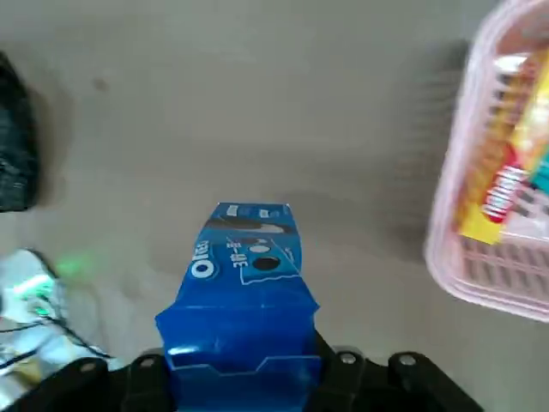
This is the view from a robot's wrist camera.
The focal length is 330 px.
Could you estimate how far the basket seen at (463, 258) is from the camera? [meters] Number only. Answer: 0.378
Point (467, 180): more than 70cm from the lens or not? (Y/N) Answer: N
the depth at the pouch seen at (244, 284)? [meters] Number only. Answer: 0.130
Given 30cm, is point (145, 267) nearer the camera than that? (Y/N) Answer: N
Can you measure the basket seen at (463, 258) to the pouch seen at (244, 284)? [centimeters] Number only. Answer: 33.8
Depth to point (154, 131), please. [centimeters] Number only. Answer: 62.7
